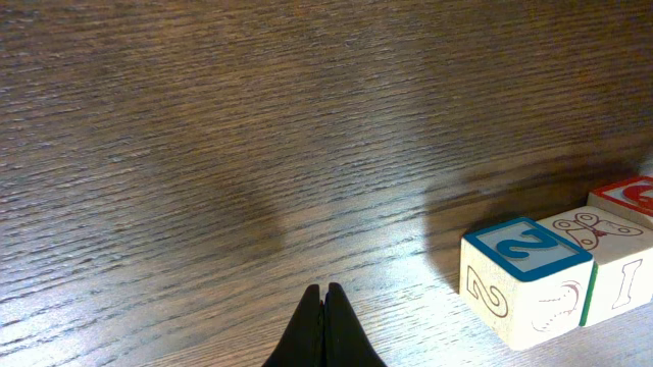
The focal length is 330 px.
[INFO] the surface at (71, 24)-to-surface at (489, 296) depth gap (inches): 1.7
[INFO] distance camera to the surface at (524, 326) (inches): 4.3
[INFO] the surface at (551, 314) distance from lens (inches): 4.3
[INFO] straight-line distance the surface at (489, 296) to the surface at (432, 154) (inches): 2.2
[INFO] which nearer the surface at (506, 169) vs the surface at (637, 319): surface at (506, 169)
[INFO] 3D distance between the surface at (637, 319) and the surface at (551, 314) (inches): 5.2
[INFO] distance from camera to the surface at (432, 154) (inches): 4.4
